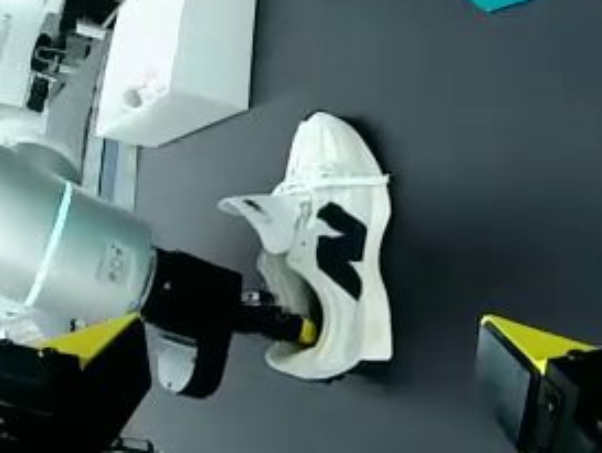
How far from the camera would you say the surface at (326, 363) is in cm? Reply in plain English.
43.2 centimetres or so.
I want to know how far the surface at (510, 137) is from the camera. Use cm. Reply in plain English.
38.2 centimetres or so.
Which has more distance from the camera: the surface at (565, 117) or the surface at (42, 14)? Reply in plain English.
The surface at (42, 14) is further.
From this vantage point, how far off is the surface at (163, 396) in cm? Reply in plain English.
Roughly 89.6 centimetres.
